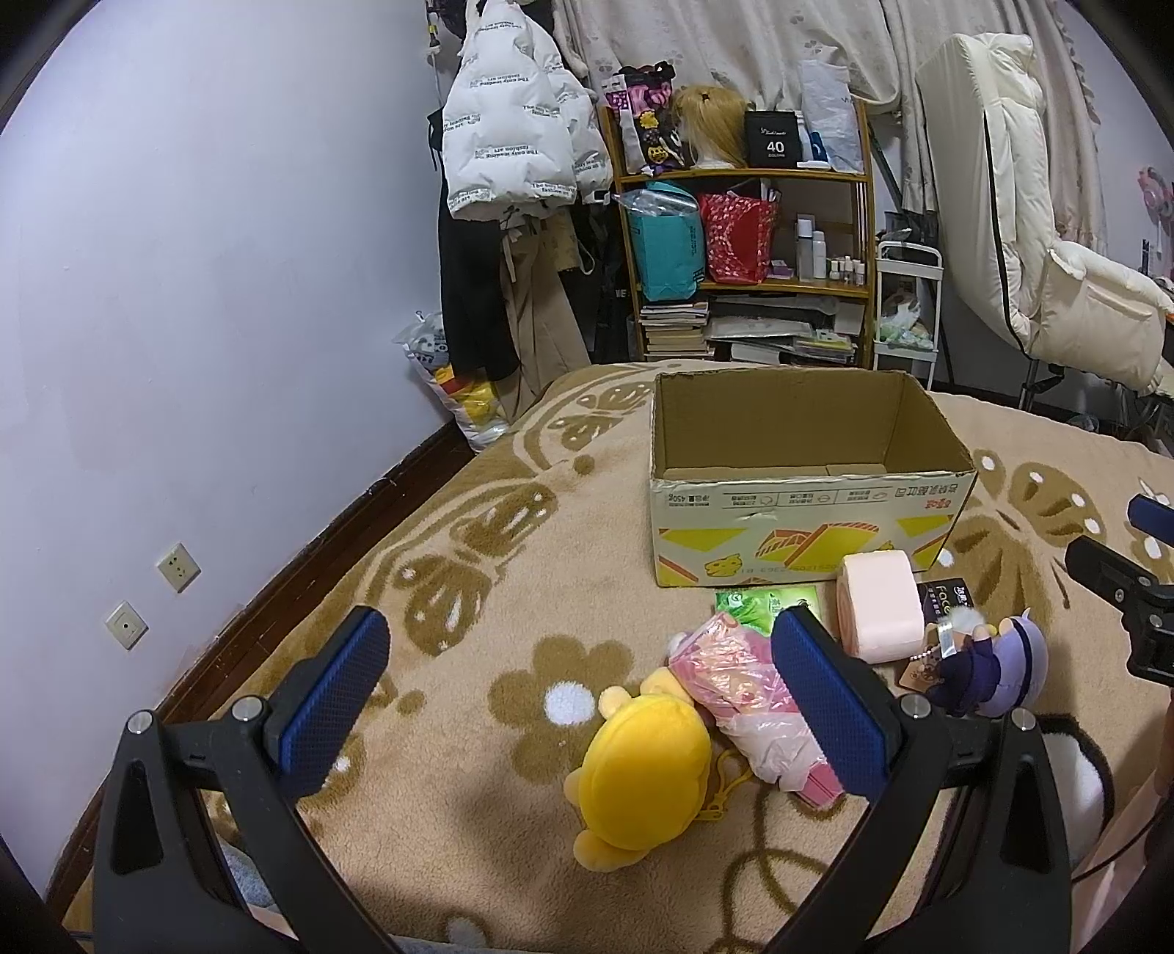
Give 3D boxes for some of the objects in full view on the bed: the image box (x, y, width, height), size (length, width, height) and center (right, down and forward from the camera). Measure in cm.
1. yellow plush toy: [564, 668, 148, 204]; [11.3, 6.5, 6.4]; [3.2, 16.0, 20.0] cm

